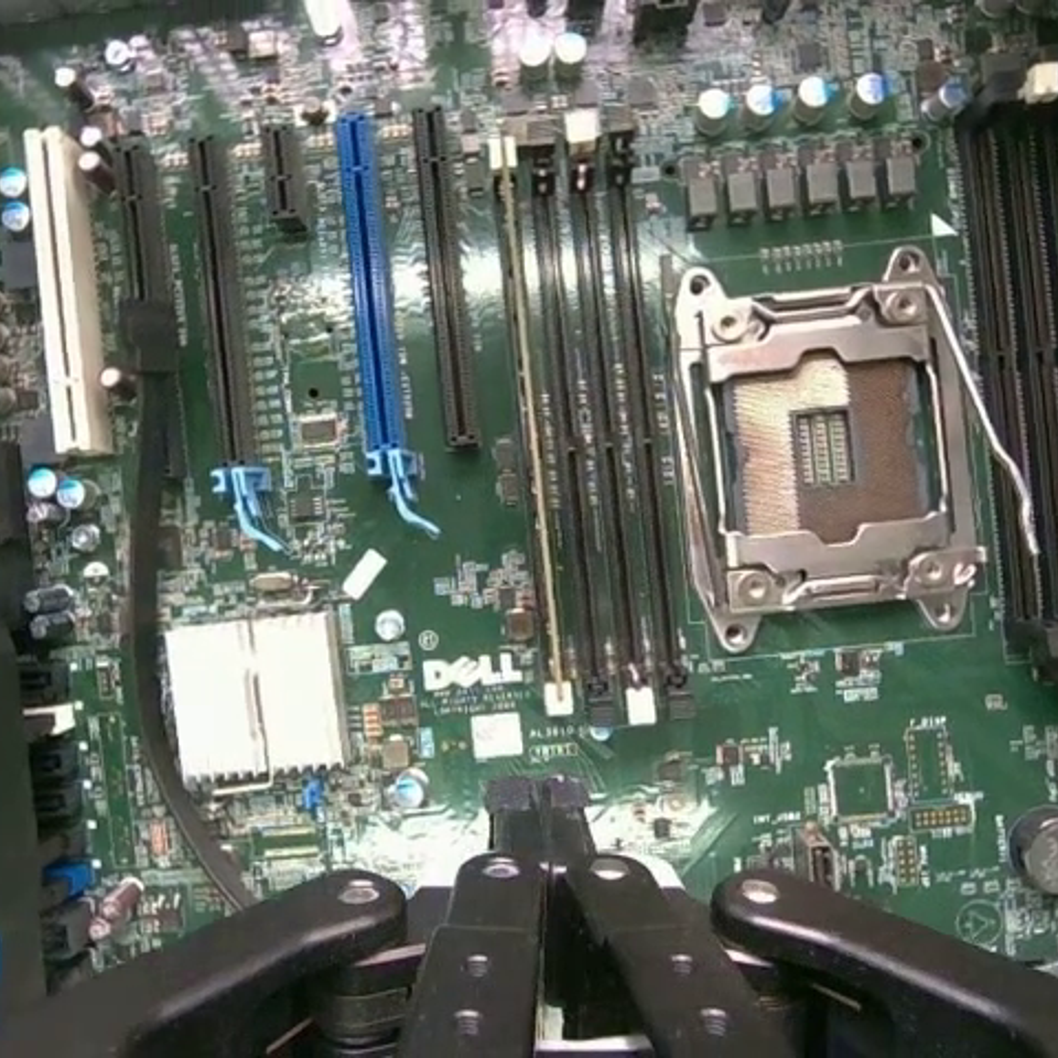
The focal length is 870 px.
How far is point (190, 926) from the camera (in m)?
0.24
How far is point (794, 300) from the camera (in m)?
0.23
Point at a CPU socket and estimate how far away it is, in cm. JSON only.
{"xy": [821, 413], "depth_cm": 23.1}
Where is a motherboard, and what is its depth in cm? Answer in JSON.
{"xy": [660, 402], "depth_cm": 23.4}
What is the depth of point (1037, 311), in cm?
22.7
